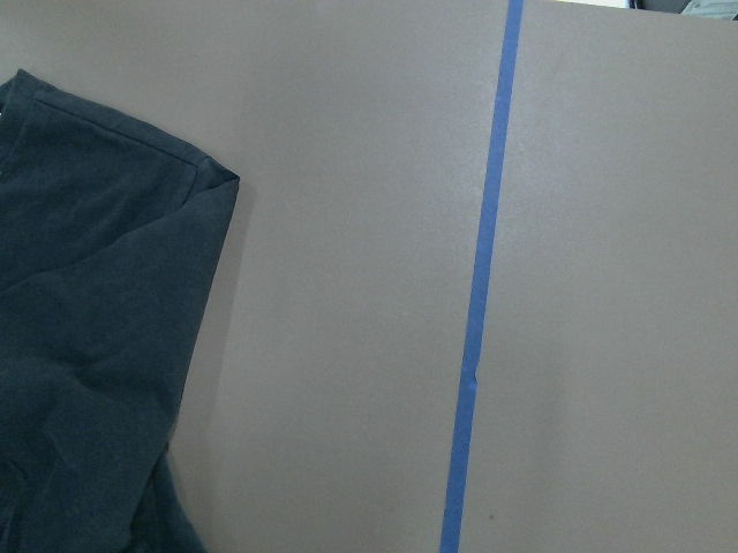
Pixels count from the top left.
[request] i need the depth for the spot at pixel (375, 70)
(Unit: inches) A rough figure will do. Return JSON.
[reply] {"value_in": 14}
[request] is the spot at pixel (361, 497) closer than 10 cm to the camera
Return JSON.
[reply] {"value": false}
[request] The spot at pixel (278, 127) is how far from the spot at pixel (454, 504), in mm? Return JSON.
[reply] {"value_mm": 259}
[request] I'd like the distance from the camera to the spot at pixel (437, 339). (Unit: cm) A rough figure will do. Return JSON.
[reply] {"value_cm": 32}
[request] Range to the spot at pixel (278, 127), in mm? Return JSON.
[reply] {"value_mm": 359}
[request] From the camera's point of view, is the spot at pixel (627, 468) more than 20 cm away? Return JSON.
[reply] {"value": true}
